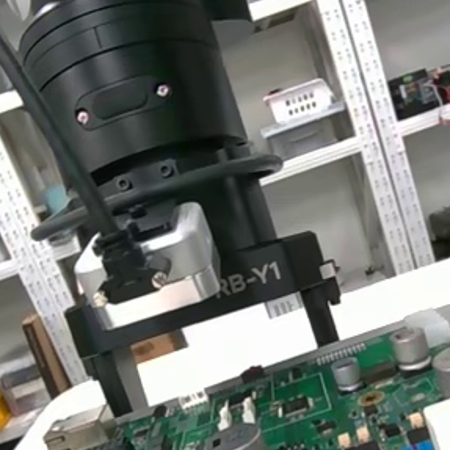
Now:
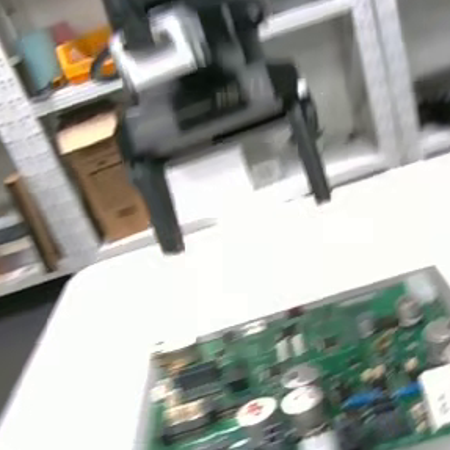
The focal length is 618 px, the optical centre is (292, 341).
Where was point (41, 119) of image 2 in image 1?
[61, 262]
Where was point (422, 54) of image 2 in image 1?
[432, 192]
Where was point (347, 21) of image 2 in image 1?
[357, 163]
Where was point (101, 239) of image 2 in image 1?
hidden
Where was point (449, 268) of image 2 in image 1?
out of view
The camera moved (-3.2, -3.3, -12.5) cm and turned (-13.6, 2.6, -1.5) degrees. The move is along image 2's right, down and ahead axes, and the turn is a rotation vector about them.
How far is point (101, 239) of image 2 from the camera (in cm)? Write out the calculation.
In image 1: hidden, so can't triangulate
Estimated depth ≈ 265.6 cm
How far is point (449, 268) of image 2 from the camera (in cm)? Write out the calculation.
In image 1: out of view, so can't triangulate
Estimated depth ≈ 68.1 cm
